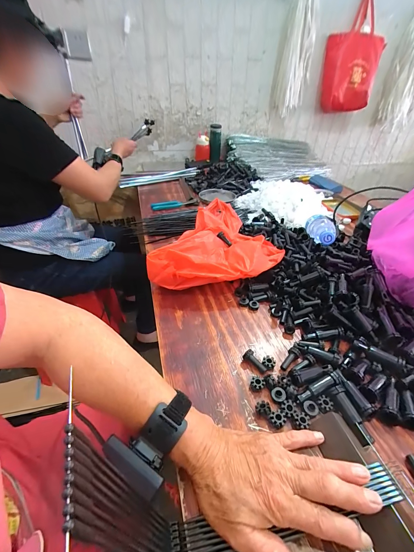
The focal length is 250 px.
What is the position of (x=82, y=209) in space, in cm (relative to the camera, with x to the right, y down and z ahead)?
(-64.2, -34.2, 129.3)

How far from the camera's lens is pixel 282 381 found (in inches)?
13.66

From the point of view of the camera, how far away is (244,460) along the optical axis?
0.811ft

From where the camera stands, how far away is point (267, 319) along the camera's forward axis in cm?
45.1

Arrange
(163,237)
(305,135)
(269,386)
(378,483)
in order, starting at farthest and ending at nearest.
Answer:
(305,135), (163,237), (269,386), (378,483)

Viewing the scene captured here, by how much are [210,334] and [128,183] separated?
842 millimetres

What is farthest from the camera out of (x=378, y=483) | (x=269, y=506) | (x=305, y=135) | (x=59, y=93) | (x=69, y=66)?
(x=305, y=135)

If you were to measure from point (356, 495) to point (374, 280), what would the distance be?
32.1 centimetres

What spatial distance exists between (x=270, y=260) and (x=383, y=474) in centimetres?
34.4

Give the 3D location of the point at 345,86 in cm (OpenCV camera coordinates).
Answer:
(63.9, -87.3, 115.7)

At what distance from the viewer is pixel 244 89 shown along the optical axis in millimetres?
1211

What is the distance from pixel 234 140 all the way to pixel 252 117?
18.1cm

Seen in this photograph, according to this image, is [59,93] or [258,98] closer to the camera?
[59,93]

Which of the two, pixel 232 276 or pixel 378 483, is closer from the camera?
pixel 378 483

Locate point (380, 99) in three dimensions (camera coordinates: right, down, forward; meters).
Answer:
(0.915, -0.934, 1.329)

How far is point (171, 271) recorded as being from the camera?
463mm

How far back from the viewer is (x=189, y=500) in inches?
9.97

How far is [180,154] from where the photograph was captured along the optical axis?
1391mm

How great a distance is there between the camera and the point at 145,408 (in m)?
0.252

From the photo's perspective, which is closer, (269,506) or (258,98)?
(269,506)

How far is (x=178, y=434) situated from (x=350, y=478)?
0.169 metres

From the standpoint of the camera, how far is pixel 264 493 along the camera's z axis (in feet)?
0.731

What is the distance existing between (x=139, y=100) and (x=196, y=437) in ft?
4.800
